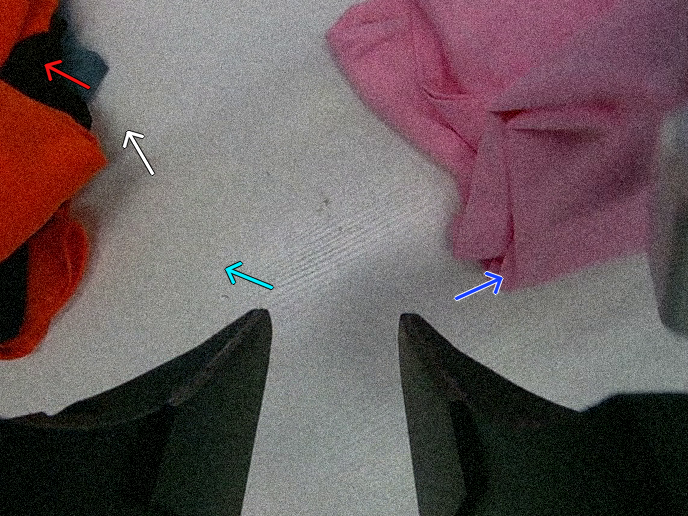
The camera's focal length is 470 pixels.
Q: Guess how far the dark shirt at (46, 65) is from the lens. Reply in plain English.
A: Around 29.8 cm.
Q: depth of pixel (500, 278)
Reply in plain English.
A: Approximately 30.4 cm.
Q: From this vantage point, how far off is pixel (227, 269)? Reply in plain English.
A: Around 32.8 cm.
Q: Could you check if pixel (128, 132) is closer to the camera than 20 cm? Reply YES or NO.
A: NO.
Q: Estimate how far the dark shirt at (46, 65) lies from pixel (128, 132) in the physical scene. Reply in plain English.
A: Best guess: 5.9 cm.
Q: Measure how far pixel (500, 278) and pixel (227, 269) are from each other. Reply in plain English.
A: Approximately 18.5 cm.
